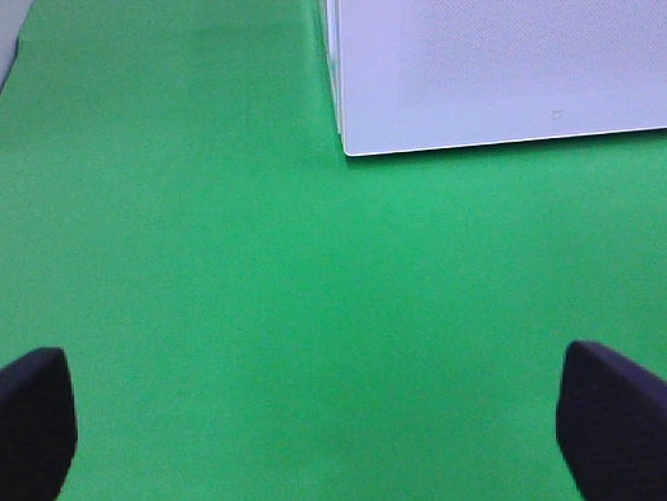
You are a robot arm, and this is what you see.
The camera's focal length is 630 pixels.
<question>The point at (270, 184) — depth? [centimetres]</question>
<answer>54.2 centimetres or so.</answer>
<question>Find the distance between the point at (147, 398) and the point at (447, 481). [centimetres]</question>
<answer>My estimate is 19.6 centimetres.</answer>
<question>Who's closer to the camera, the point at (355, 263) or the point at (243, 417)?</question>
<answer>Closer: the point at (243, 417)</answer>
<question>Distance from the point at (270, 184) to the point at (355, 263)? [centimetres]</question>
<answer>Close to 11.6 centimetres.</answer>
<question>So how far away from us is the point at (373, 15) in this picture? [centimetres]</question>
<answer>Its depth is about 43.8 centimetres.</answer>
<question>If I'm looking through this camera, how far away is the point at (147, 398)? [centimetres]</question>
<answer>41.6 centimetres.</answer>
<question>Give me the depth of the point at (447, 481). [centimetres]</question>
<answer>That's 37.3 centimetres.</answer>
